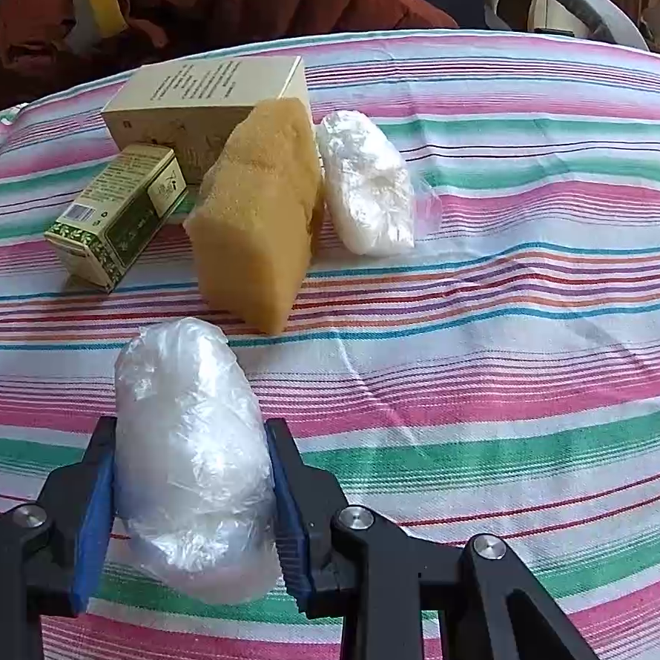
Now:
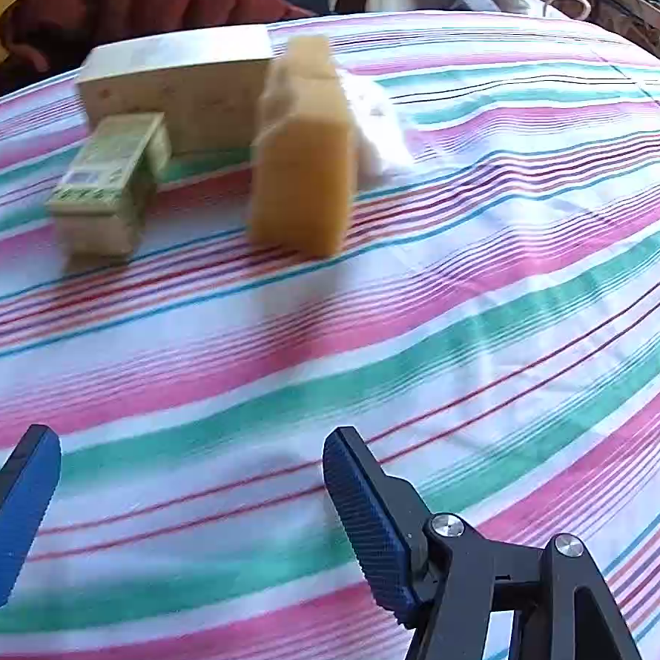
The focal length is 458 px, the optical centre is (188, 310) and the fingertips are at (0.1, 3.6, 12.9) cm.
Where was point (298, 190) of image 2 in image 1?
[230, 270]
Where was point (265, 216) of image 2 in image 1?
[207, 286]
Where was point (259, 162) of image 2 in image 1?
[194, 237]
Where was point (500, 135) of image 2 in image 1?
[551, 220]
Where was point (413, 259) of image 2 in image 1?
[353, 360]
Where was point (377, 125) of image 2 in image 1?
[373, 198]
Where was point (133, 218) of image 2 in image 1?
[114, 256]
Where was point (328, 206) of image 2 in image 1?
[262, 291]
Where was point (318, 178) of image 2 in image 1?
[247, 264]
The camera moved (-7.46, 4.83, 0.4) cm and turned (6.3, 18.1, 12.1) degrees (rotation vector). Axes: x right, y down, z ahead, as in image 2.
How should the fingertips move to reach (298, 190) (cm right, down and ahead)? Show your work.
Same point in image 1: (230, 270)
Lens distortion: small
Corrected for the turn = (230, 270) rotated by (-6.3, -18.1, -12.1) degrees = (80, 328)
Disparity in x = 80 - 298 = -218 px
Pixels from centre = 80 - 188 = -108 px
Depth = (focal length × move right - pixels from centre × move ahead) / disparity = (458 × (-7.46) - (-108) × 0.4) / (-218) = (-3416.68 - (-43.2)) / (-218) = -3373.48 / (-218) = 15.5 cm
Right of the camera ≈ 3.9 cm
Down from the camera ≈ -4.2 cm
From the fingertips = (right, down, depth) - fingertips = (3.9, -4.2, 15.5) - (0.1, 3.6, 12.9) = (3.8, -7.8, 2.6) cm
Would closing now pinch that exact spot? no
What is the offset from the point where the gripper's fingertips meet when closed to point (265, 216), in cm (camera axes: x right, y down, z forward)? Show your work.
Same point in image 1: (207, 286)
Lens distortion: small
Corrected for the turn = (207, 286) rotated by (-6.3, -18.1, -12.1) degrees = (60, 349)
Disparity in x = 60 - 265 = -205 px
Pixels from centre = 60 - 188 = -128 px
Depth = (focal length × move right - pixels from centre × move ahead) / disparity = (458 × (-7.46) - (-128) × 0.4) / (-205) = (-3416.68 - (-51.2)) / (-205) = -3365.48 / (-205) = 16.4 cm
Right of the camera = (x - centre x) × depth / focal length = (265 - 188) × 16.4 / 458 = 2.8 cm
Down from the camera = (y - centre y) × depth / focal length = (216 - 310) × 16.4 / 458 = -3.4 cm
From the fingertips = (right, down, depth) - fingertips = (2.8, -3.4, 16.4) - (0.1, 3.6, 12.9) = (2.7, -7.0, 3.5) cm
Would closing now pinch that exact spot? no
